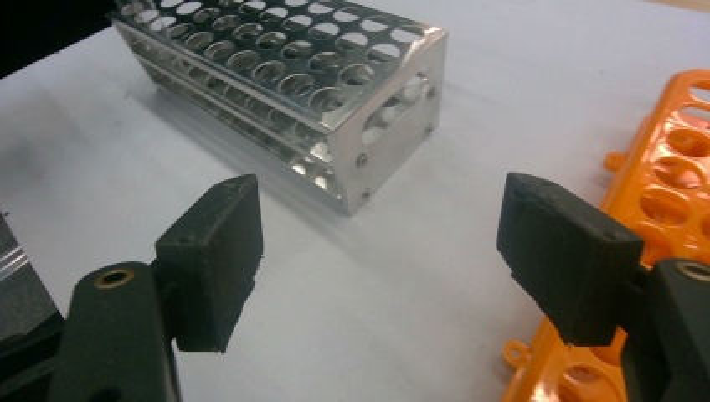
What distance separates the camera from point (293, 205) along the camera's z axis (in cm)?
23.7

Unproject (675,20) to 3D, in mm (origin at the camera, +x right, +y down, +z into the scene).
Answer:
(264, -149, 297)

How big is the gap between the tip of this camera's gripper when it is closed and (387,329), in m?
0.09

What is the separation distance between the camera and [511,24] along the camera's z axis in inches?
12.91

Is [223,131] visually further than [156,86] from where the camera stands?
No

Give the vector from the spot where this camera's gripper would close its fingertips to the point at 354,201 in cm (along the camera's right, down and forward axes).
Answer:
(-0.9, -0.8, 10.7)

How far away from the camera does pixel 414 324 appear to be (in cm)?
18.3

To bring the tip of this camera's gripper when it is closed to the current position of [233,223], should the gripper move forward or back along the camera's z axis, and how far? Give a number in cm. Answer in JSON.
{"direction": "back", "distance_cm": 2.8}

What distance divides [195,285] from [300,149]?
0.15m

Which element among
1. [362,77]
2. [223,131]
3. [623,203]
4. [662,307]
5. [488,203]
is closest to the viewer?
[662,307]

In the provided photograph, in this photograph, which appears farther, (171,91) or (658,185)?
(171,91)

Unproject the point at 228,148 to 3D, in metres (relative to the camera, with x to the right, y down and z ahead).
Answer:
(-0.095, -0.041, 0.276)

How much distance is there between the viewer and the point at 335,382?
0.17 m

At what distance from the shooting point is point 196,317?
7.3cm

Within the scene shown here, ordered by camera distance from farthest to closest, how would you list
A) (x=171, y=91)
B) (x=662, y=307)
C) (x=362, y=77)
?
(x=171, y=91) > (x=362, y=77) > (x=662, y=307)

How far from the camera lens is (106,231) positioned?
0.24m

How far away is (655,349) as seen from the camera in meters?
0.07

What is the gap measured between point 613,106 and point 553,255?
0.23 meters

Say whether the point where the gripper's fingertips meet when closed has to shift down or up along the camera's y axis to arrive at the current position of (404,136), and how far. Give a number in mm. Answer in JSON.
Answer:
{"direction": "up", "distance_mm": 49}

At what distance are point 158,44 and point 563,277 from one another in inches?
10.81

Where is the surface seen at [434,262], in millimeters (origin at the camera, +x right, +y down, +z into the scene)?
(45, 33, 202)

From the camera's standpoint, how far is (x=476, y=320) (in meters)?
0.18

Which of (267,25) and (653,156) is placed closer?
(653,156)

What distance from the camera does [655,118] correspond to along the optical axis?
0.603 ft

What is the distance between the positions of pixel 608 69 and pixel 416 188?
0.606ft

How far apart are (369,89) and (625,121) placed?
0.604 feet

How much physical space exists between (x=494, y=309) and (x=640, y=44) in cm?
26.0
